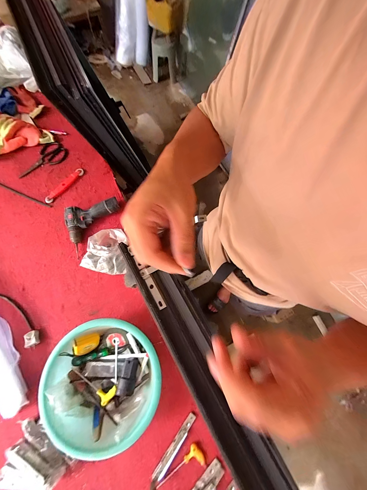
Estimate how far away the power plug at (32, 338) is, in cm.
59.7
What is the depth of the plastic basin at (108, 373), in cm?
53.9
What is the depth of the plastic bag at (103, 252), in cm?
66.1
